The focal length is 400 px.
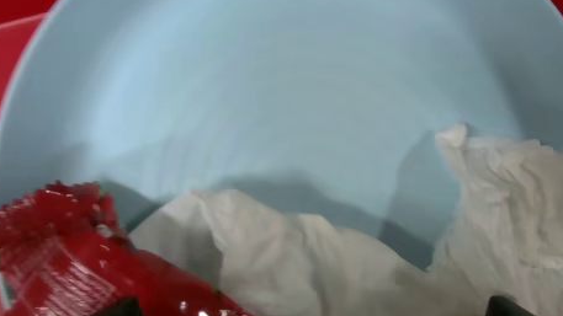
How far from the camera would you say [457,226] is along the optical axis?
0.12 meters

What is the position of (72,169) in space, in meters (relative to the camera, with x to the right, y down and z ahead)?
(-0.068, 0.004, 0.136)

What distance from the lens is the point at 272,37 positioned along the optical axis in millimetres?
139

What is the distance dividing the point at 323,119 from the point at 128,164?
67mm

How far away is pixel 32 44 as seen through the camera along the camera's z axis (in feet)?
0.40

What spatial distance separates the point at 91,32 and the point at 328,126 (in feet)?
0.26

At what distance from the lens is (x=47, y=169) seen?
131 mm

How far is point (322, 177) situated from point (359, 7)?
0.06 m

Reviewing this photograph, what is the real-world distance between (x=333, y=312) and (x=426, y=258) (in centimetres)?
4.2

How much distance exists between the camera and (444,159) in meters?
0.13

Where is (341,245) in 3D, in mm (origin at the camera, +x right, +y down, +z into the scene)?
(18, 26, 115)

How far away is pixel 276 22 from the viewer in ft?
0.46

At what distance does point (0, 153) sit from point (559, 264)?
16.3 cm

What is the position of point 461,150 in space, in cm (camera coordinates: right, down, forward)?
(5.9, -0.2, 12.7)

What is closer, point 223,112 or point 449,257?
point 449,257

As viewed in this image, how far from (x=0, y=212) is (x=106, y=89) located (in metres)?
0.05

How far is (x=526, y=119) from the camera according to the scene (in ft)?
0.42

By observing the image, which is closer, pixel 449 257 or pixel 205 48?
pixel 449 257

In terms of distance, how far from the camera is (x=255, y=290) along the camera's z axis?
0.11m

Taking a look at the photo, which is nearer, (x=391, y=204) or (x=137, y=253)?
(x=137, y=253)

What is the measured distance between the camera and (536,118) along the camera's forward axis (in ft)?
0.41
